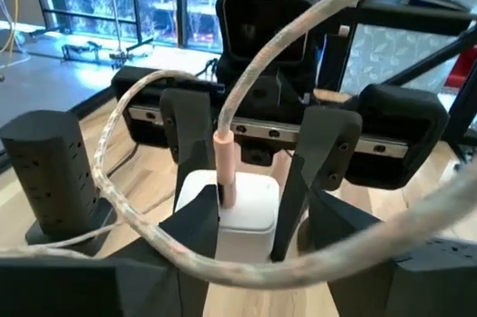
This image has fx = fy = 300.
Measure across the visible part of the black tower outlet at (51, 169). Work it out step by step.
Real span ≈ 14.2 cm
Opposite edges: (32, 112), (74, 236)
Span in pixels = √((74 - 32)² + (236 - 112)²) = 131 px
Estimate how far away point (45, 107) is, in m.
2.342
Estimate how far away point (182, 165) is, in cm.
17.0
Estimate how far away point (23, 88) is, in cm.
261.7
